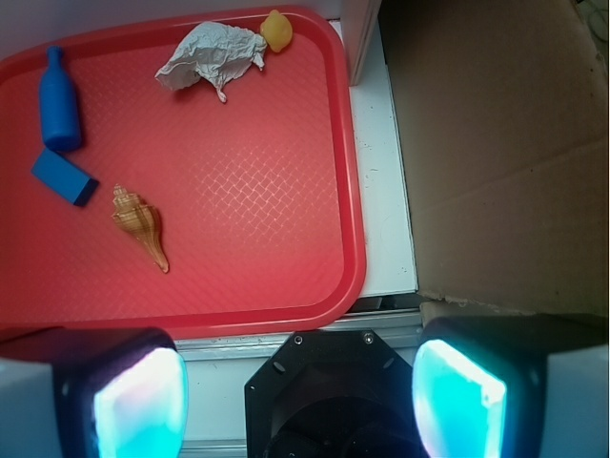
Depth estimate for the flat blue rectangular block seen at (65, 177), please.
It's roughly 29 centimeters from the lens.
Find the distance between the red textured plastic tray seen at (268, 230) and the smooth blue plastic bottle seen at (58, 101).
About 24 centimeters, straight-line.
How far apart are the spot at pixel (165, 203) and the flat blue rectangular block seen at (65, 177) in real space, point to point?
That's roughly 10 centimeters.
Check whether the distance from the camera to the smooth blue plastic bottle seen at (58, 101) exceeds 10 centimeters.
yes
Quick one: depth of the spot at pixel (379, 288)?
Roughly 29 centimeters from the viewpoint.
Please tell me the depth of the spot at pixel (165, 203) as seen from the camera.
Depth: 29 centimeters.
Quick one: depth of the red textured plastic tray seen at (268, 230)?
Around 29 centimeters.
